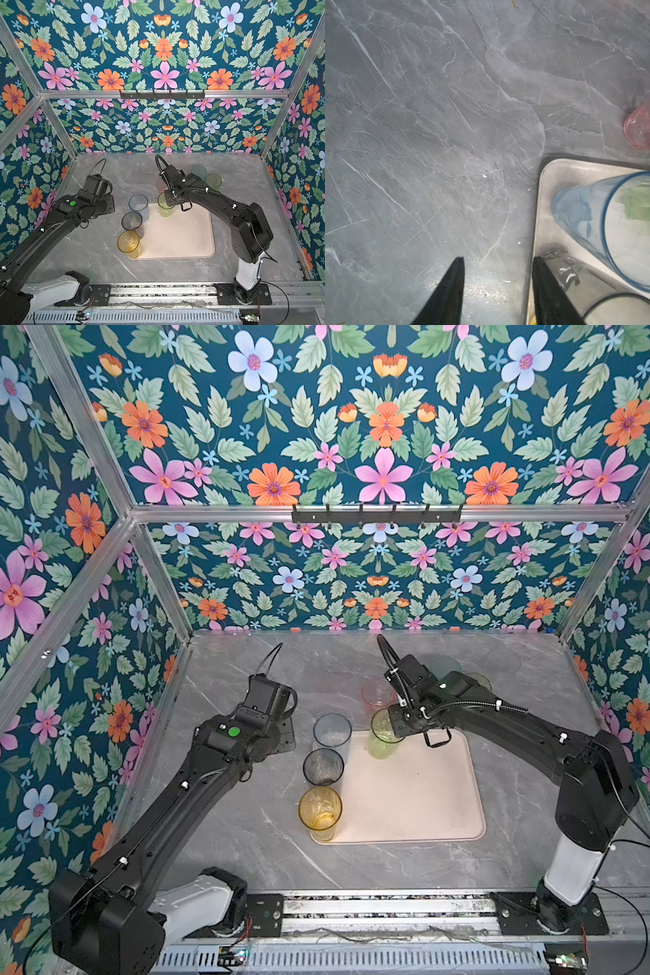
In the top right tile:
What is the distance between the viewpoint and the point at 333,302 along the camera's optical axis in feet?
0.843

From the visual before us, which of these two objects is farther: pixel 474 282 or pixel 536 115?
pixel 536 115

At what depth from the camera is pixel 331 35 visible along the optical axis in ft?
1.008

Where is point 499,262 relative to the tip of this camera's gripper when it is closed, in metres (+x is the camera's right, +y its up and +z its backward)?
(0.013, -0.084, -0.168)

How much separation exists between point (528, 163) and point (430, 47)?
0.774 feet

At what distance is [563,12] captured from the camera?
31.2cm

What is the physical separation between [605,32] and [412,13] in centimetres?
33.1

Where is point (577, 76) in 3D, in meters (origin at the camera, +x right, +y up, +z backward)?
(0.153, 0.136, -0.297)

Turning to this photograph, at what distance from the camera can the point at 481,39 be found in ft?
1.004

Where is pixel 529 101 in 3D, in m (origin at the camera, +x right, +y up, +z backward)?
(0.068, 0.092, -0.292)

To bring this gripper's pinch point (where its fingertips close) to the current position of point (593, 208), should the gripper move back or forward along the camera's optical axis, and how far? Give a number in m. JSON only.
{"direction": "forward", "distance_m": 0.048}

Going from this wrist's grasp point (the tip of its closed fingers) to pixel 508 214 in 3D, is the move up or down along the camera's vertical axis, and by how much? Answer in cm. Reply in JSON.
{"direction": "down", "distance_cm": 2.1}

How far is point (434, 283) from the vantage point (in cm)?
25.9

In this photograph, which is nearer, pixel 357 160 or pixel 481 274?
pixel 481 274

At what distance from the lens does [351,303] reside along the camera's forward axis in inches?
10.10

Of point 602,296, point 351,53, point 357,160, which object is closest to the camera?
point 602,296

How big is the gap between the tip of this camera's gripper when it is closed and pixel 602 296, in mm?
96

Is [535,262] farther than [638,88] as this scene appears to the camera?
No

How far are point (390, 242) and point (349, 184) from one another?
3.86 inches

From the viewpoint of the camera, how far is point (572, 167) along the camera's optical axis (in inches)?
10.81

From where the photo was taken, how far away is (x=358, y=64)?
301 mm

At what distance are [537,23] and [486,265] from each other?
0.376 meters

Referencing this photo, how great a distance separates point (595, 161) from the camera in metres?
0.279

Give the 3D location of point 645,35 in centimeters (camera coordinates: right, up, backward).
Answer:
(28.3, 21.2, -30.7)

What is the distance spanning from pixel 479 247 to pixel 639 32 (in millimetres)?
437

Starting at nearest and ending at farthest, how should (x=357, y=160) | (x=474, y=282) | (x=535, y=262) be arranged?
(x=535, y=262) → (x=474, y=282) → (x=357, y=160)

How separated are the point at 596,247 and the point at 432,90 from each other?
28.7cm
